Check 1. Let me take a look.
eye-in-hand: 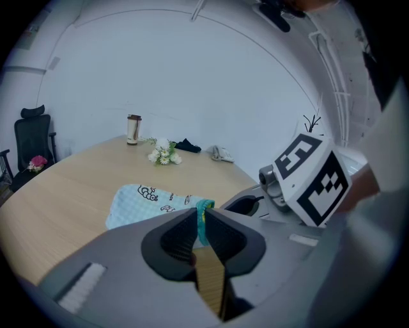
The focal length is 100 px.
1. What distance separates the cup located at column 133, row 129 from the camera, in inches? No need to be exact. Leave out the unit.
20
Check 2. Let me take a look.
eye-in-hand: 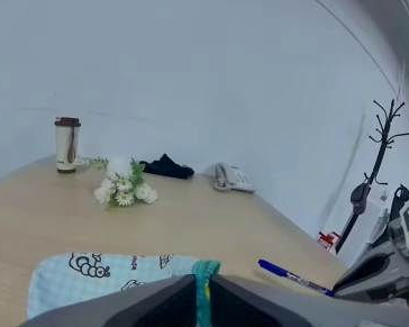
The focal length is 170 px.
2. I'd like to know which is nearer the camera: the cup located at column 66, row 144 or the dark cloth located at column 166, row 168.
cup
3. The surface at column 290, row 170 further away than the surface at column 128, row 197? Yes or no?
Yes.
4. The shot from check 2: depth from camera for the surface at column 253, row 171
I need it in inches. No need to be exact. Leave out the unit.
40
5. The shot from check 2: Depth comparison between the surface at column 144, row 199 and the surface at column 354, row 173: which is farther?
surface at column 354, row 173
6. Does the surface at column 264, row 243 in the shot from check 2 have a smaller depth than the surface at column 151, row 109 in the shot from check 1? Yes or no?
Yes.
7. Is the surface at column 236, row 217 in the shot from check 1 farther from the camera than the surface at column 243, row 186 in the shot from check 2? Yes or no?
No.
